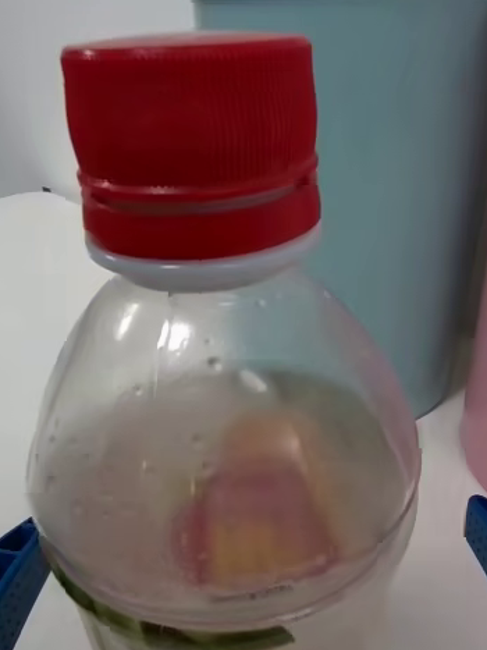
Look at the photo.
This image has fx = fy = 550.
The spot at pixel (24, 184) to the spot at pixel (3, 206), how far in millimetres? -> 133
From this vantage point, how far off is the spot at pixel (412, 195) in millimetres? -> 240
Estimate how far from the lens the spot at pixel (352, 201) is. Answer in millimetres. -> 242
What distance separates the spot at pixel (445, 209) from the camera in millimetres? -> 247
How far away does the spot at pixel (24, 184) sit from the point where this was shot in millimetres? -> 879
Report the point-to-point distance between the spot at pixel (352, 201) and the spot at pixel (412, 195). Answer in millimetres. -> 26
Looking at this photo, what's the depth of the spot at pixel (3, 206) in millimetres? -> 761
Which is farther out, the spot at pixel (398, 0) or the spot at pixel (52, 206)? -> spot at pixel (52, 206)
